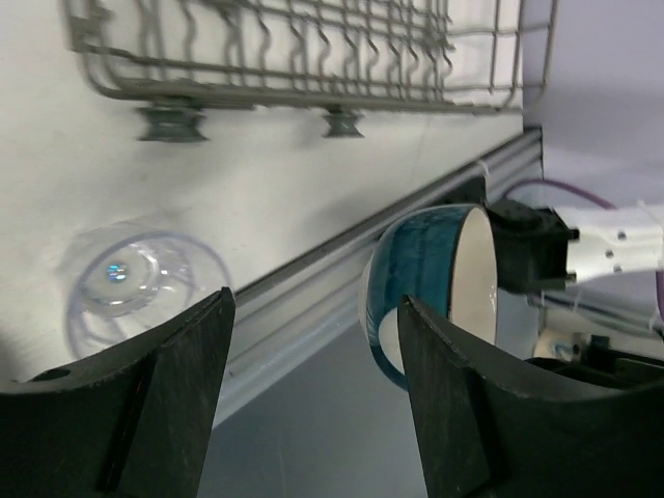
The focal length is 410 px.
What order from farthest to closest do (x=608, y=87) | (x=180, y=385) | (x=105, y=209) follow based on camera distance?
(x=608, y=87)
(x=105, y=209)
(x=180, y=385)

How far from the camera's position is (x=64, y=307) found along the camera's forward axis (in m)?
0.257

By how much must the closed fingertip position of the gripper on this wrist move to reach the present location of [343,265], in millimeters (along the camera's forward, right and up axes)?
(264, 20, 4)

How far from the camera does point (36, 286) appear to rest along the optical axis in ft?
0.805

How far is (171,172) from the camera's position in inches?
11.20

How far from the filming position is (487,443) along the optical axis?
65mm

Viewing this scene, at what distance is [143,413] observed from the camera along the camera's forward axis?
0.081 m

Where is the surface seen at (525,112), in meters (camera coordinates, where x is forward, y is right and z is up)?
(0.643, 0.311, 0.222)

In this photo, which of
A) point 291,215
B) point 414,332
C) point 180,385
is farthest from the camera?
point 291,215

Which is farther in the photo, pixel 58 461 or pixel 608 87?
pixel 608 87

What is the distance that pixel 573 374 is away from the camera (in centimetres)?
20.4

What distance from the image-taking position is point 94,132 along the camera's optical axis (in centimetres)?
24.9

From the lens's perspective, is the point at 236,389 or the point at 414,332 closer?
the point at 414,332

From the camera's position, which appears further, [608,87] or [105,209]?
[608,87]

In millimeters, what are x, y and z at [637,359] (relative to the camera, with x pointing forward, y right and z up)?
(198, 152, -53)

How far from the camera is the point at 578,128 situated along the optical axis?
1.981 ft

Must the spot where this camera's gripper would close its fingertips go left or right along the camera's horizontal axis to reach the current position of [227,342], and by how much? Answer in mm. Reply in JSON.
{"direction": "left", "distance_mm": 31}

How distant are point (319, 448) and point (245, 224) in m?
0.267

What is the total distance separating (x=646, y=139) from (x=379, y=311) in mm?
564

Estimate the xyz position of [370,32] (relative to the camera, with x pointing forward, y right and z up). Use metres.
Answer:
(0.370, 0.037, 0.201)

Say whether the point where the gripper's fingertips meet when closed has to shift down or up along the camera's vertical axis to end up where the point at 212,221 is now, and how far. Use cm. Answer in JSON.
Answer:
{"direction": "up", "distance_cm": 4.1}

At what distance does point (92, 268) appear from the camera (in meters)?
0.264

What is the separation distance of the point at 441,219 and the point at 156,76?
0.671ft

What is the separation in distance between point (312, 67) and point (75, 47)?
0.174 meters

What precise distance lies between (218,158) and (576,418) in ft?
0.972

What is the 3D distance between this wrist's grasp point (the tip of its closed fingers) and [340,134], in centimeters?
16.0

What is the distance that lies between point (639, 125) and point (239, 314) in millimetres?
583
